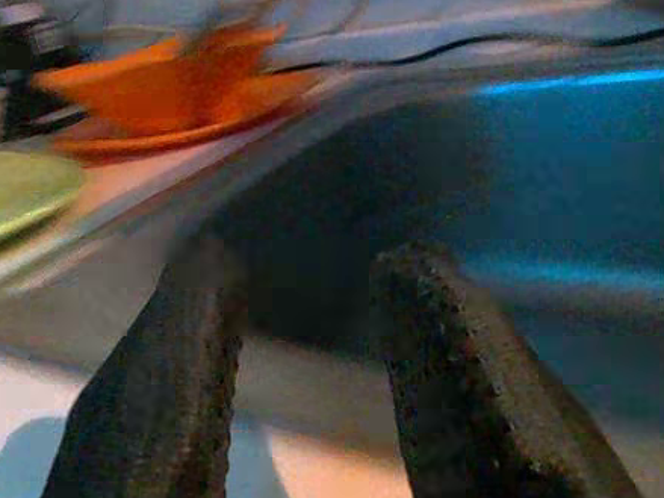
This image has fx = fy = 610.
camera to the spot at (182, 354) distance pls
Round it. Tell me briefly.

Estimated at 7 centimeters.

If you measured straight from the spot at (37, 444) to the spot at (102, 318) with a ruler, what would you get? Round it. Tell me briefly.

About 6 centimeters apart.

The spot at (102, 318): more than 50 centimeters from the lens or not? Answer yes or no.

No

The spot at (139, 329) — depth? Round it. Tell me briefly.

Roughly 7 centimeters from the viewpoint.

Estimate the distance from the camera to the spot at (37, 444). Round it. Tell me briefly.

Somewhere near 15 centimeters.

